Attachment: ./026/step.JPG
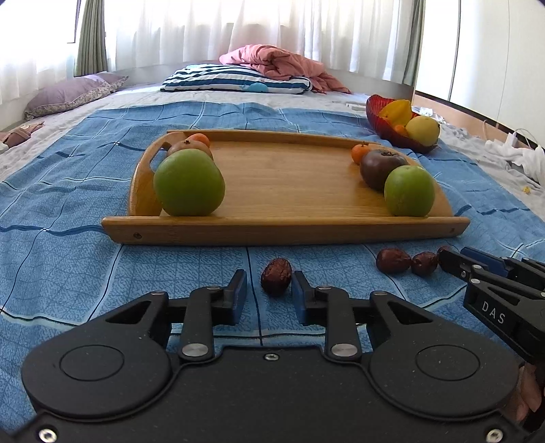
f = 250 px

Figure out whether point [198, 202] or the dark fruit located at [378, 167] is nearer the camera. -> Point [198, 202]
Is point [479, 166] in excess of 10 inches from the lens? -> Yes
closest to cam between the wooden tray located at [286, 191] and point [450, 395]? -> Point [450, 395]
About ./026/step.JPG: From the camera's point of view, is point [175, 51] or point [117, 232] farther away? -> Point [175, 51]
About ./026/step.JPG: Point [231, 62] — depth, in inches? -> 46.4 inches
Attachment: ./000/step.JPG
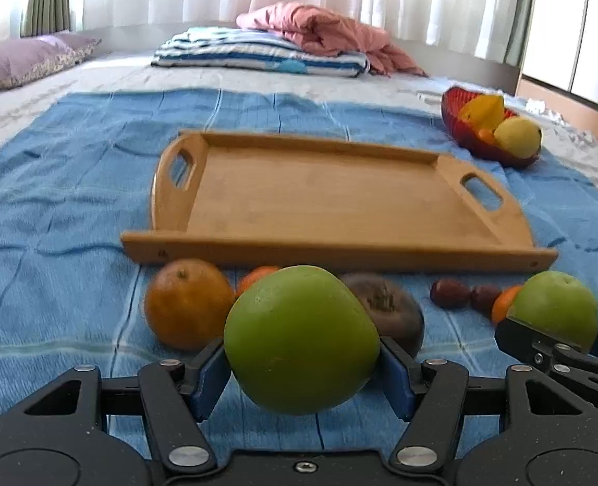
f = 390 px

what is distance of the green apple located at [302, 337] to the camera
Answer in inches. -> 4.8 inches
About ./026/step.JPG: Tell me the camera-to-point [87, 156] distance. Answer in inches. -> 12.7 inches
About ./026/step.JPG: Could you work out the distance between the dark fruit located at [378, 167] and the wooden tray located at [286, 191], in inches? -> 4.6 inches
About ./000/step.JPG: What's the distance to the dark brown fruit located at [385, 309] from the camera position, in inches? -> 8.0 inches
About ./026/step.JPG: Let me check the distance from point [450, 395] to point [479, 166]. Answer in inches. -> 29.6 inches
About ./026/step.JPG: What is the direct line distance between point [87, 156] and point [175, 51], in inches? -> 56.7 inches
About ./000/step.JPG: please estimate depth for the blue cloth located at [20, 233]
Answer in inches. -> 11.3 inches
